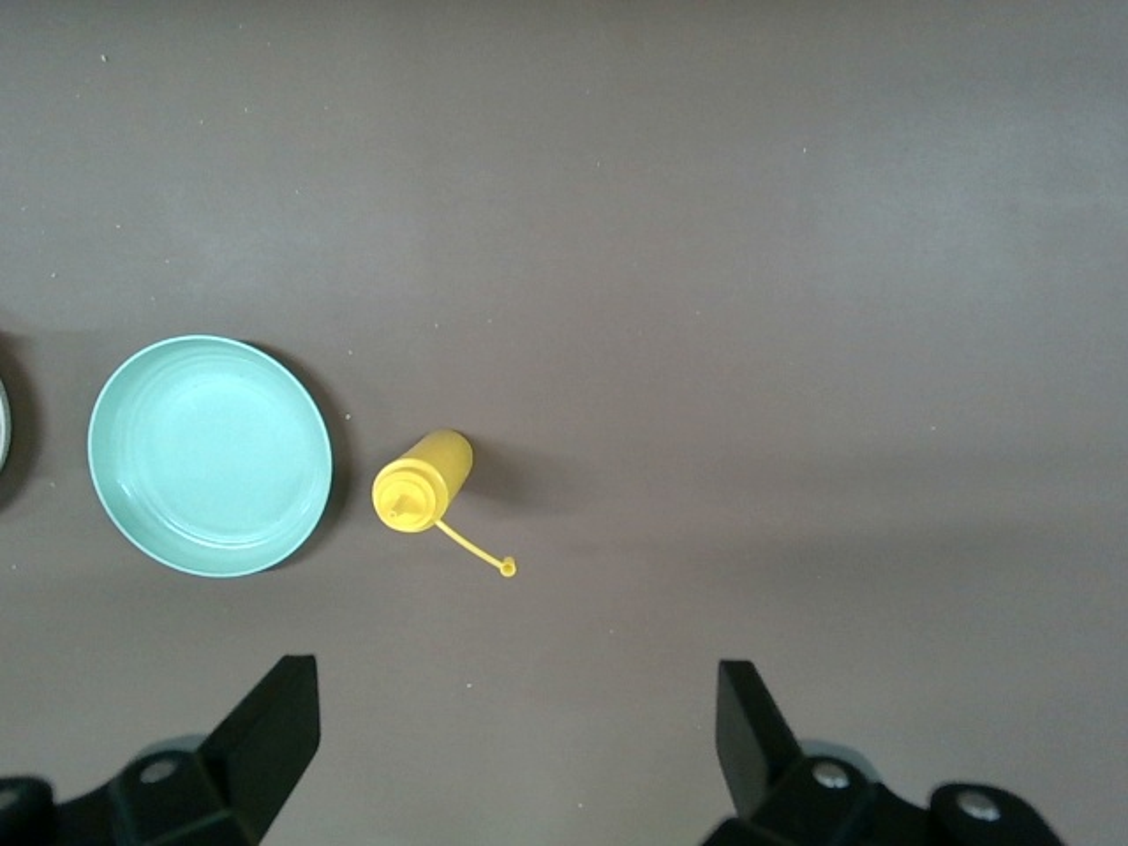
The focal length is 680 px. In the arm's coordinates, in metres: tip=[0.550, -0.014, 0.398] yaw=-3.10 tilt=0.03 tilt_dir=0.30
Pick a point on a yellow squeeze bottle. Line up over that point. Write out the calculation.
Yellow squeeze bottle: pixel (416, 485)
Where the gripper would land: (566, 438)
Offset right in the picture ≈ -0.087 m
Offset up in the picture ≈ -0.007 m
Picture right, in the arm's axes = (cos(yaw), sin(yaw)) = (cos(-3.10), sin(-3.10)) = (-0.999, -0.042)
Picture up, in the arm's axes = (-sin(yaw), cos(yaw)) = (0.042, -0.999)
Move = offset right × picture right + offset up × picture up = -0.087 × (-0.999, -0.042) + (-0.007) × (0.042, -0.999) = (0.087, 0.011) m
Target = tip + move = (0.550, -0.014) + (0.087, 0.011) = (0.637, -0.003) m
Distance to move = √(0.087² + 0.011²) = 0.088 m
Already lined up (within 0.02 m)? 0.088 ≥ 0.02, so no
